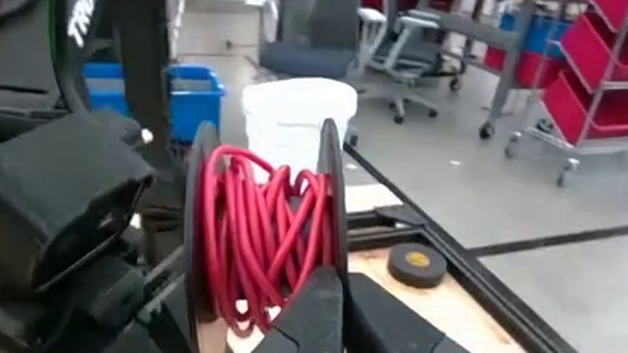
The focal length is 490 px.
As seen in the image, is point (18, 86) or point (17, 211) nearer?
point (17, 211)

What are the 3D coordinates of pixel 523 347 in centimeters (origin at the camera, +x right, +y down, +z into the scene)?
(23.7, 19.5, 54.9)

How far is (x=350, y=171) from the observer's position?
278.7 cm

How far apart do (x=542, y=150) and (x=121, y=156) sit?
3.604 metres

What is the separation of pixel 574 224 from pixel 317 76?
1.540 meters

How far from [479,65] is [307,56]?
1.521 metres

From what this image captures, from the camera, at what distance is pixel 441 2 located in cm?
411.9

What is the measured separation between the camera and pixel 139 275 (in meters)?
0.177

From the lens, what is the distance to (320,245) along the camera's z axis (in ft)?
0.398

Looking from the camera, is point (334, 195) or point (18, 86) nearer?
point (334, 195)

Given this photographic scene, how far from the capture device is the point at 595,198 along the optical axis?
2776 millimetres

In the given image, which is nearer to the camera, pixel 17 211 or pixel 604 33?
pixel 17 211

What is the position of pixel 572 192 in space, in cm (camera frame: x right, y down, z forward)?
(146.6, 9.3, 280.7)

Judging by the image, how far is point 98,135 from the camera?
0.154 meters

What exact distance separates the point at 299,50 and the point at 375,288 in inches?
112.79

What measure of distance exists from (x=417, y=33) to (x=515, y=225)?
6.112 feet

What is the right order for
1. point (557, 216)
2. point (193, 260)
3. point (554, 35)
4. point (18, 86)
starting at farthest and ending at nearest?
point (554, 35) → point (557, 216) → point (18, 86) → point (193, 260)

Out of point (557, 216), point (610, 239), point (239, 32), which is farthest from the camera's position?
point (239, 32)

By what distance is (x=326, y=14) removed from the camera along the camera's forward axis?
2.943 m

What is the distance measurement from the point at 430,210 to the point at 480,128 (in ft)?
4.386

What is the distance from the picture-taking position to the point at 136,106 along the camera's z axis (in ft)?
1.572

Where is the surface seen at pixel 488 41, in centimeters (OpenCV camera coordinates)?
(120.7, -93.3, 348.4)

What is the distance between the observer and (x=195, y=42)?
15.728 feet
